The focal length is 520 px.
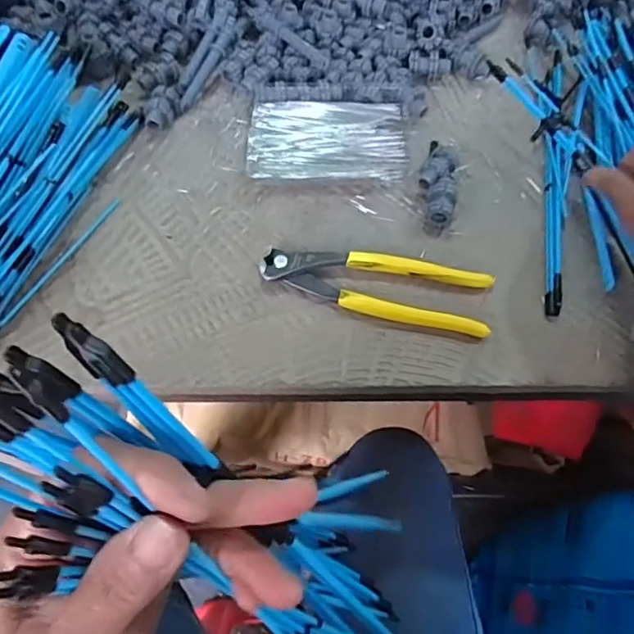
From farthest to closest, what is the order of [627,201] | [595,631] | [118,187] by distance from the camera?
1. [595,631]
2. [118,187]
3. [627,201]

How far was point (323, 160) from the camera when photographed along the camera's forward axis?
17.14 inches

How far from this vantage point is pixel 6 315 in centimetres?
37.0

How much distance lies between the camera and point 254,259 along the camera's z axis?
39.5 centimetres

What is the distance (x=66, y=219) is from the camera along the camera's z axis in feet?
1.328

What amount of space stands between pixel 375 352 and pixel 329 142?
19.0cm

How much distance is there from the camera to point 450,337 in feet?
1.216

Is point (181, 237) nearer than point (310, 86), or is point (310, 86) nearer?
point (181, 237)

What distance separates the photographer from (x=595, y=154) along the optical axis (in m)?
0.428

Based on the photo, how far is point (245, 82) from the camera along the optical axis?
46.1cm

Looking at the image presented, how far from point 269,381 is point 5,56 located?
28.8cm

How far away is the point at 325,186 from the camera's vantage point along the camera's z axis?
430mm

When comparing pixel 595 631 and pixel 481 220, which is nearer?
pixel 481 220

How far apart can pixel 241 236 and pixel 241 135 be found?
98mm

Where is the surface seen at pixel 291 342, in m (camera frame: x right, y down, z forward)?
(-0.018, 0.018, 0.366)

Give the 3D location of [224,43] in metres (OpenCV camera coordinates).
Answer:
(-0.083, -0.246, 0.471)

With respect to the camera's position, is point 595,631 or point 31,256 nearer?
point 31,256

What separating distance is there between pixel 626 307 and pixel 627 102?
0.574ft

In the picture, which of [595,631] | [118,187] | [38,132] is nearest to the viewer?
[38,132]

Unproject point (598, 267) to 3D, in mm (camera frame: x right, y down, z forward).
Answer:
(210, -37, 391)

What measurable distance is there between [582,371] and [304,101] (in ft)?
1.010

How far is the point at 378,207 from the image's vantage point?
1.391ft

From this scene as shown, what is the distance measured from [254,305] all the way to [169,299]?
62 millimetres
